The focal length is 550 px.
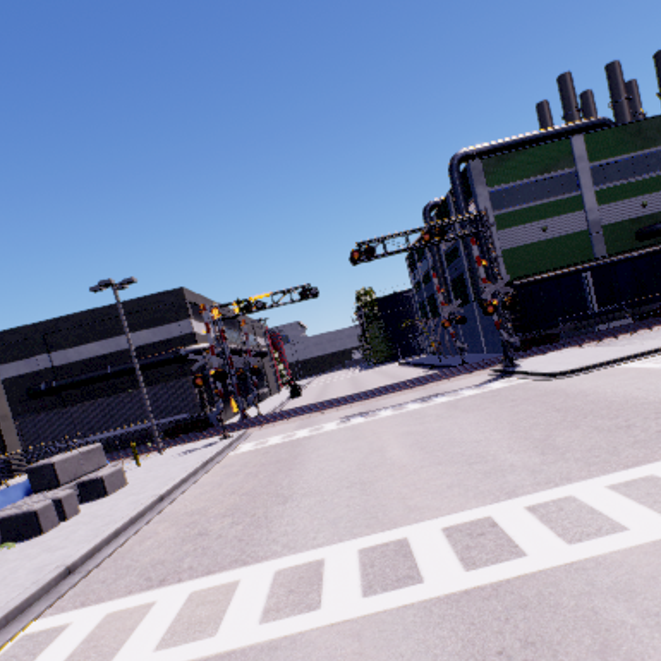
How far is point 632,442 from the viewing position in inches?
423

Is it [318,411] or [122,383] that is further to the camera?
[122,383]

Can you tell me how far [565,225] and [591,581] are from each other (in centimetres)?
4154

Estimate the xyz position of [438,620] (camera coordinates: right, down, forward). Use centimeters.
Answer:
(121, 325, 573)

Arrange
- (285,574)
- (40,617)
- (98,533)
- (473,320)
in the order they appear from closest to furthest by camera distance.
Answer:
(285,574) < (40,617) < (98,533) < (473,320)

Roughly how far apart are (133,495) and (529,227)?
116ft

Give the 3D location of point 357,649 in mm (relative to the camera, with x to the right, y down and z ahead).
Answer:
(297, 3472, 5564)

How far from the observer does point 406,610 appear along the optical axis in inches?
243

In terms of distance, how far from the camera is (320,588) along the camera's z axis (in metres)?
7.47

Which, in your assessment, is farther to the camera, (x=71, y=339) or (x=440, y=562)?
(x=71, y=339)

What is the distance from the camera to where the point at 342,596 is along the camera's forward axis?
700cm

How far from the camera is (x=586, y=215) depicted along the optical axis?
4264cm

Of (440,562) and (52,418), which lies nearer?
(440,562)

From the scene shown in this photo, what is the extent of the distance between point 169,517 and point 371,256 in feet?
67.1

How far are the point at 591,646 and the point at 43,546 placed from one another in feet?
45.0

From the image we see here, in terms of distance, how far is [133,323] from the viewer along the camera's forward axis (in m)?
43.2

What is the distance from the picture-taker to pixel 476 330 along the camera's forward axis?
51.2 metres

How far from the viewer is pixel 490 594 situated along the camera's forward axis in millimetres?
6007

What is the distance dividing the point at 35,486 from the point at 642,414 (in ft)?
62.6

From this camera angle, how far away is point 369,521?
9.98 m

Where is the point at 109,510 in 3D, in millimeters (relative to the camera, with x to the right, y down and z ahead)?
(-6822, 5634, 16828)

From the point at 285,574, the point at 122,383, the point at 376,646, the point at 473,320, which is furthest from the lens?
the point at 473,320

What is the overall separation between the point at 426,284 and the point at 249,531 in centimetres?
6325
